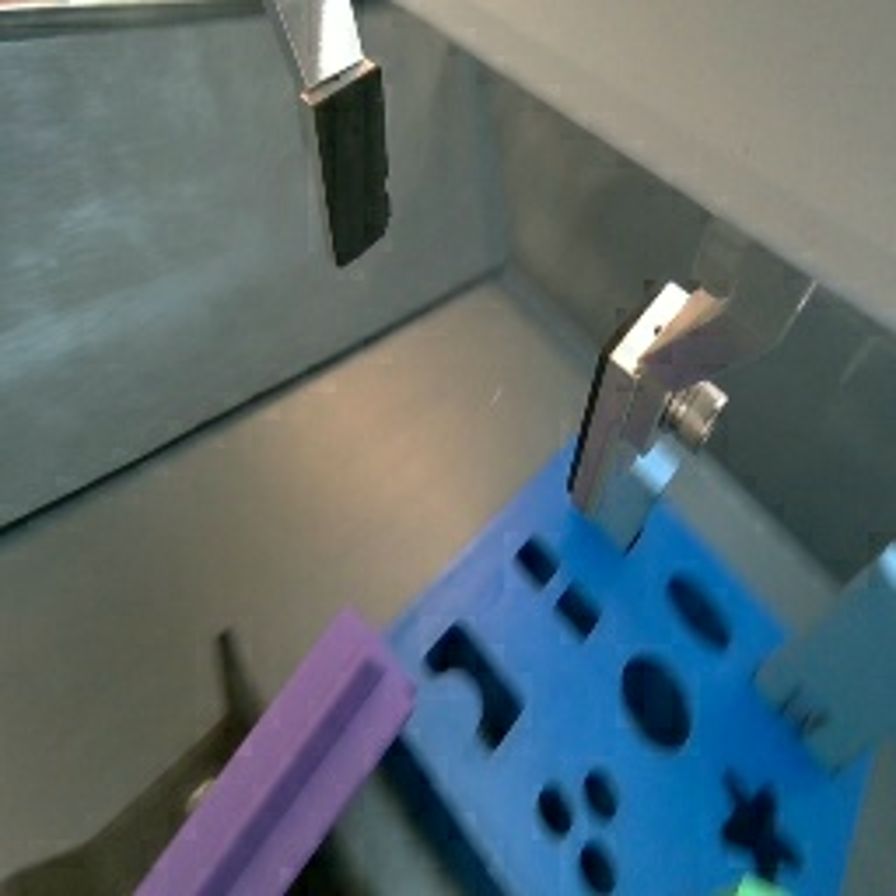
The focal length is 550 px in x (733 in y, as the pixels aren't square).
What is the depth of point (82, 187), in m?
0.345
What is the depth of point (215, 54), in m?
0.399
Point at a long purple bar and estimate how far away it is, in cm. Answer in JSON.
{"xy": [341, 712], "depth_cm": 20.4}
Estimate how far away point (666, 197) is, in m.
0.482
